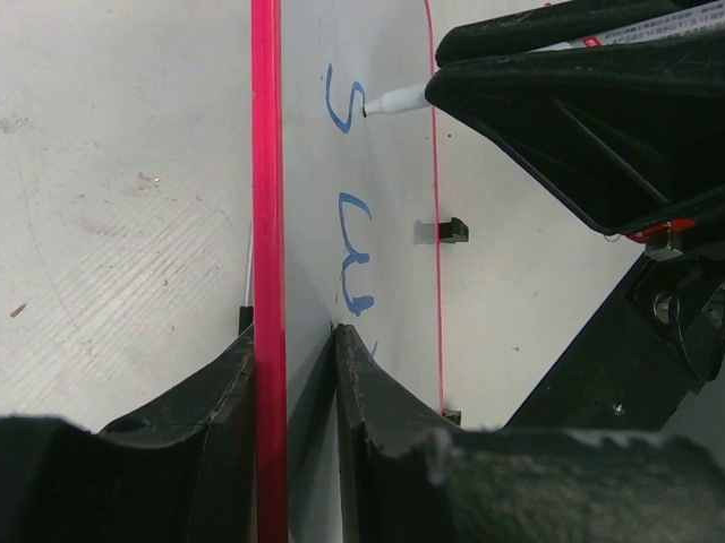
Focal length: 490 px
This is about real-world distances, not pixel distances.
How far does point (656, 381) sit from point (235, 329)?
about 39.5 centimeters
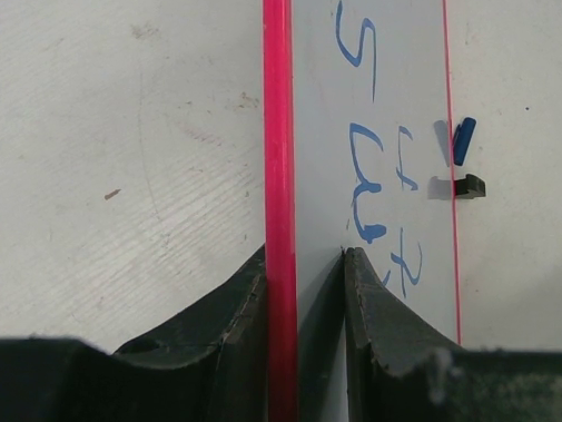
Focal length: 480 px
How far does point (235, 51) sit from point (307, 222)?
about 30.1 centimeters
